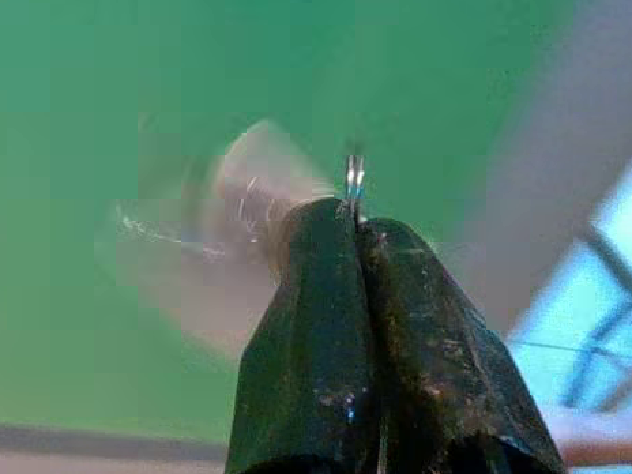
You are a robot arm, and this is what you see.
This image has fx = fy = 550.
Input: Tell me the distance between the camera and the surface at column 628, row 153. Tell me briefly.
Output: Approximately 0.247 metres.
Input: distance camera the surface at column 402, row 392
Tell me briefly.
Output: Roughly 0.061 metres from the viewpoint.
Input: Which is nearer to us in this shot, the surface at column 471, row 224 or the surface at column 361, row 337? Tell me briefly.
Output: the surface at column 361, row 337
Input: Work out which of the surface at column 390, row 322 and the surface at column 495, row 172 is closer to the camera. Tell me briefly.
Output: The surface at column 390, row 322 is the nearer one.
